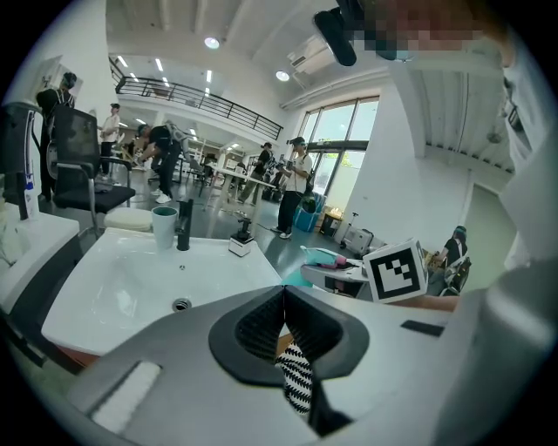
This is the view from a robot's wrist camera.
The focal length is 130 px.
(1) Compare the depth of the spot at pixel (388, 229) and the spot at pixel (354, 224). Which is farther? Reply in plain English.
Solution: The spot at pixel (354, 224).
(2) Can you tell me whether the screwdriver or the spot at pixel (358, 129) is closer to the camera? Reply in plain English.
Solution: I can't see the screwdriver here.
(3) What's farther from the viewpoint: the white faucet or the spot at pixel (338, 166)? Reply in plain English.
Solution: No white faucet in view, so I can't say.
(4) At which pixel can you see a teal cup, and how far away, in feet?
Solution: (164, 226), 1 ft
